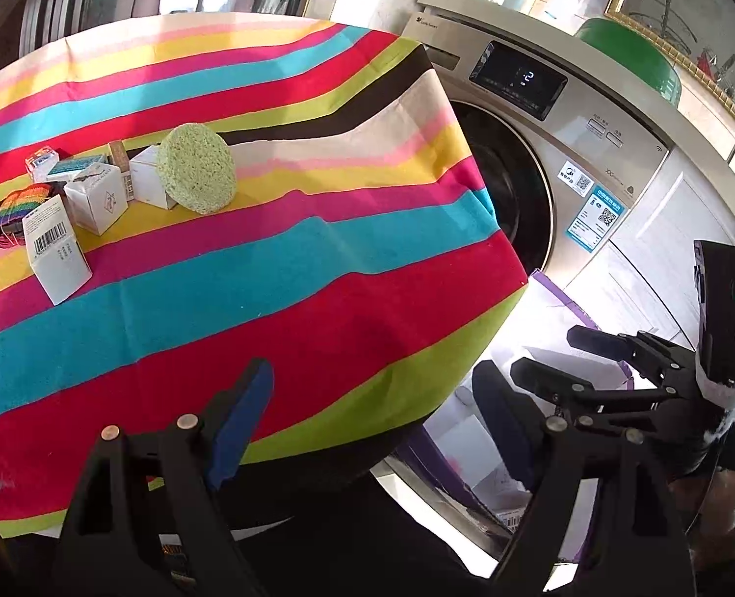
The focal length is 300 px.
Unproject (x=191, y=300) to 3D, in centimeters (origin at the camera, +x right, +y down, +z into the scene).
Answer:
(-11.0, 0.3, 16.7)

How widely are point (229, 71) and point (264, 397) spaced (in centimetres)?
47.8

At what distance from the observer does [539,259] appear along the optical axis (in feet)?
1.538

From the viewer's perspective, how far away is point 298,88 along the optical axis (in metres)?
0.365

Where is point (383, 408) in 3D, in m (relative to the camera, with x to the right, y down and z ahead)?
(0.010, 0.067, 0.176)

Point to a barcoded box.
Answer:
(58, 253)

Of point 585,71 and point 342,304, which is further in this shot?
point 585,71

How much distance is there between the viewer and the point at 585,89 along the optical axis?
29.5cm

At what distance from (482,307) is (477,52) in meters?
0.484

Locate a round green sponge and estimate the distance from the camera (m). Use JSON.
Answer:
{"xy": [197, 168], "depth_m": 0.189}

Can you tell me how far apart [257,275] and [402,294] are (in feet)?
0.330

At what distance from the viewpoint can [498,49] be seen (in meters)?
0.357

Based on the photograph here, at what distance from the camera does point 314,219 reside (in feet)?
0.759

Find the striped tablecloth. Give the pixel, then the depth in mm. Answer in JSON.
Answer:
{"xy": [281, 278], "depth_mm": 192}

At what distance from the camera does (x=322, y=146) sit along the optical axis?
12.98 inches

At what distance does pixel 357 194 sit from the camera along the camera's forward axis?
0.280 metres

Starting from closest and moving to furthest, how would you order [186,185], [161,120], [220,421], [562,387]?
[220,421]
[562,387]
[186,185]
[161,120]

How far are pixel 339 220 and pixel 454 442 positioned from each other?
10.14 inches

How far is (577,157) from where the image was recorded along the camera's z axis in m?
0.361

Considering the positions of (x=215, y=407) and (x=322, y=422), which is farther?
(x=322, y=422)
